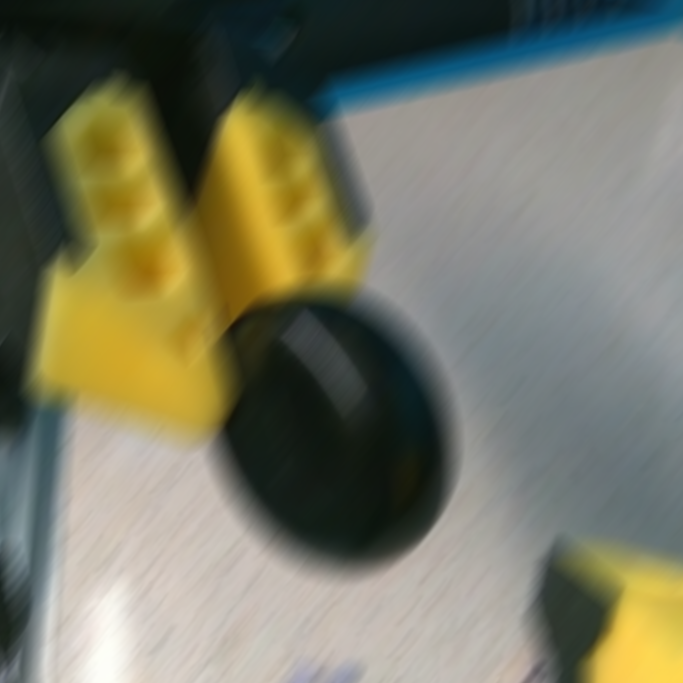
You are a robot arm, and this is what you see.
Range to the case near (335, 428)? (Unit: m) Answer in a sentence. In this image, the depth of the case near (335, 428) is roughly 0.099 m.
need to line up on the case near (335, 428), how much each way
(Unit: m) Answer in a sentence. The planar move that aligns the end effector with the case near (335, 428) is 0.009 m to the right and 0.016 m up.
